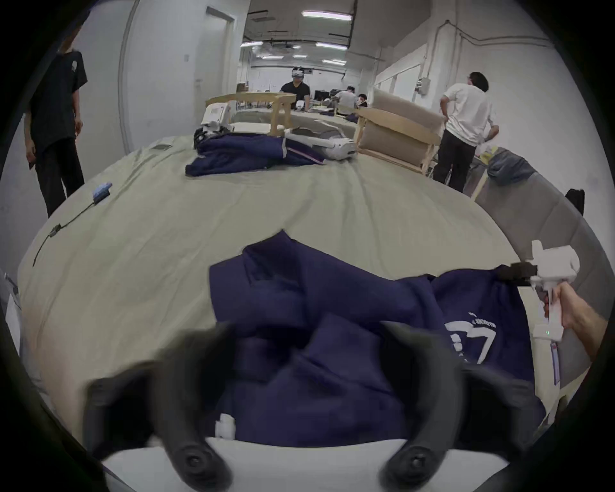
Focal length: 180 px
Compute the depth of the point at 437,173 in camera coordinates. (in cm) It's about 132.8 centimeters away.
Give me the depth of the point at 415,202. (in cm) It's roughly 45.8 centimeters from the lens.
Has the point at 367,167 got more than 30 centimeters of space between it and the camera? yep
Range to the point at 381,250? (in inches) Maybe 11.2 inches.
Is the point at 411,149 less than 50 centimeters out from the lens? nope
